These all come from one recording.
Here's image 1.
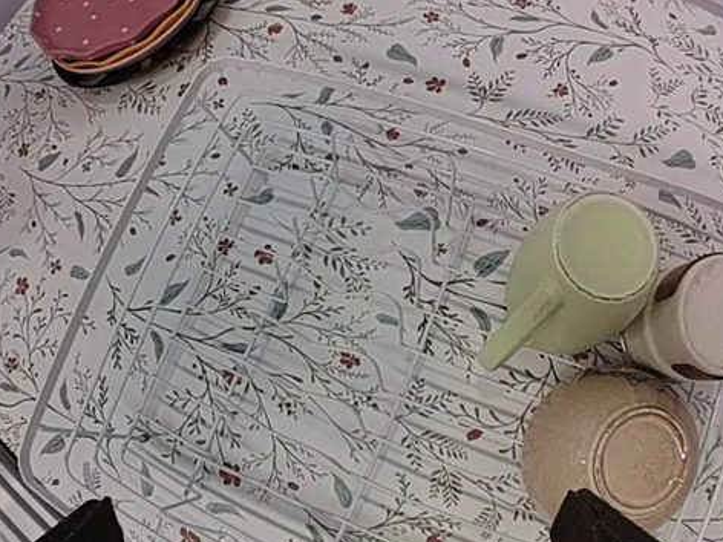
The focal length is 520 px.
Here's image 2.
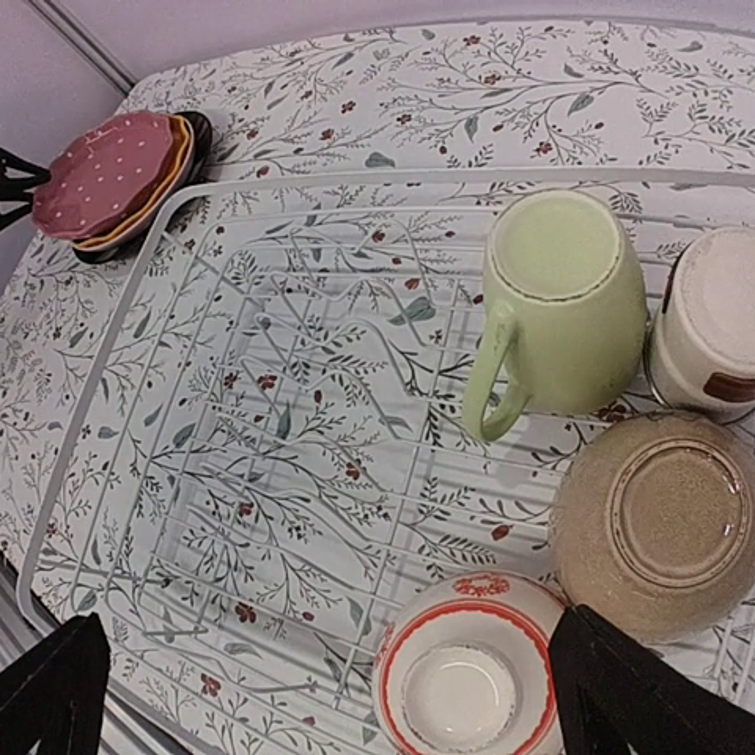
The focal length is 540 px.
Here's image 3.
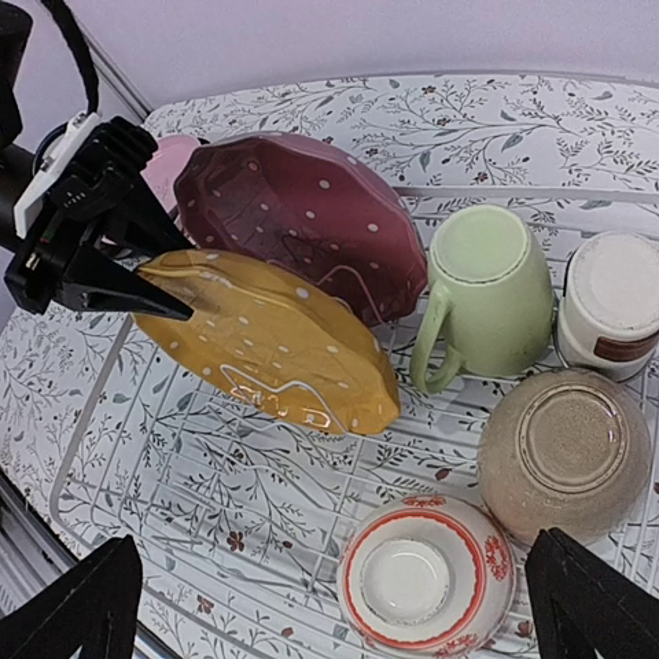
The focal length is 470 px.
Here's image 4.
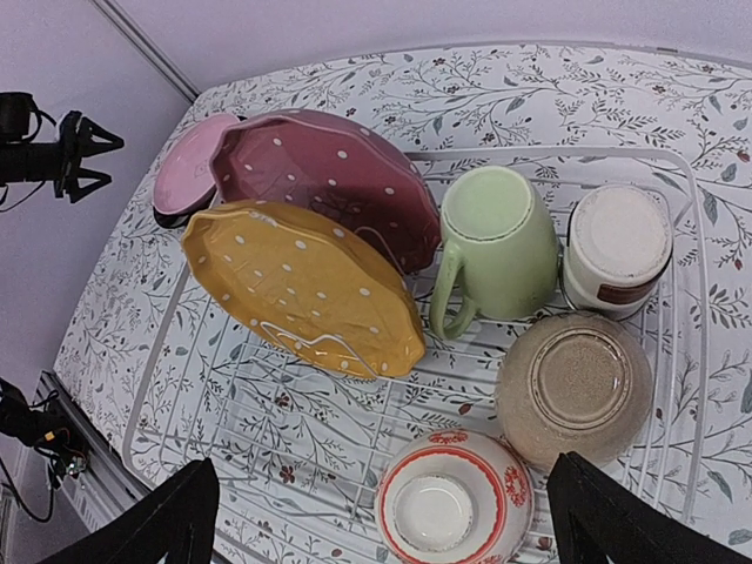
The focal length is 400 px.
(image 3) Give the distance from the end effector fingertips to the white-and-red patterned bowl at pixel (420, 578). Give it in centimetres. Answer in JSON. {"value_cm": 14.9}
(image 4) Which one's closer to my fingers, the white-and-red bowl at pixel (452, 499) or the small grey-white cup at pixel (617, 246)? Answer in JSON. {"value": "white-and-red bowl"}
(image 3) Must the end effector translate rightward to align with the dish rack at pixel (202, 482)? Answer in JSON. {"value": false}
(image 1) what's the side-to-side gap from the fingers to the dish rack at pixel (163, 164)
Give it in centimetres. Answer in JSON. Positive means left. {"left_cm": 15.0}
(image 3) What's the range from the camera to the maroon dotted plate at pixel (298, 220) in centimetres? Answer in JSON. {"value_cm": 32.1}
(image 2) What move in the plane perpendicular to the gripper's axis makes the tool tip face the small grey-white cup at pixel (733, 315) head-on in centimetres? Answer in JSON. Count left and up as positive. {"left_cm": -15.9, "up_cm": 3.8}
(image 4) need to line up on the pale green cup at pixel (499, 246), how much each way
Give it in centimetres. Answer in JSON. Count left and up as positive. {"left_cm": -6.7, "up_cm": 1.2}
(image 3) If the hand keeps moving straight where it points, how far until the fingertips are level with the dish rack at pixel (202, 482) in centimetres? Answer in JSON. {"value_cm": 23.4}
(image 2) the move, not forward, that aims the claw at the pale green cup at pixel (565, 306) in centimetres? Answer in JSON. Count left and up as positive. {"left_cm": -9.1, "up_cm": 3.1}
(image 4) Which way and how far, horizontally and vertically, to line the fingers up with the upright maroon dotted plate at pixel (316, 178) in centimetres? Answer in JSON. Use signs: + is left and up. {"left_cm": 4.6, "up_cm": 3.2}
